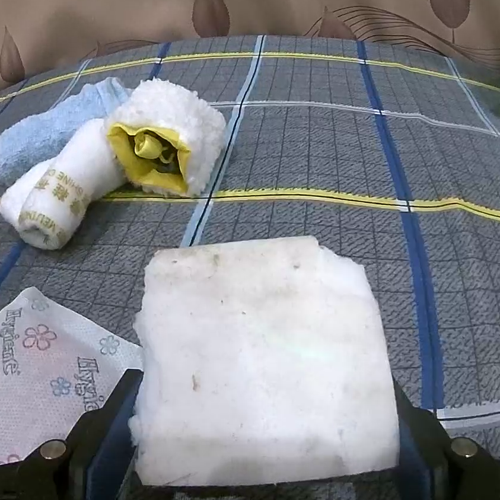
If a plate must go to the left of both the floral sachet at (x=38, y=376) and the white foam block at (x=267, y=365) in the image, which one must it go beside, the floral sachet at (x=38, y=376) or the white foam block at (x=267, y=365)?
(A) the white foam block
(B) the floral sachet
Answer: (B) the floral sachet
If the photo were rotated 180 degrees, which side would the floral sachet at (x=38, y=376) end up on, right or left?
(A) left
(B) right
Answer: (B) right
